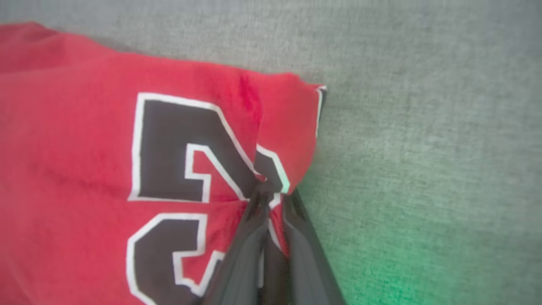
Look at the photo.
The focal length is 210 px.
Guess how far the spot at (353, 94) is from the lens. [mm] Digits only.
94
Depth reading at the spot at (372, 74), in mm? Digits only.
93
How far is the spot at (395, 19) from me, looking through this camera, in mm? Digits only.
95
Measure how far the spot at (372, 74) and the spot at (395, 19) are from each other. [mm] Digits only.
29
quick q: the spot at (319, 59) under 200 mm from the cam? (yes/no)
yes
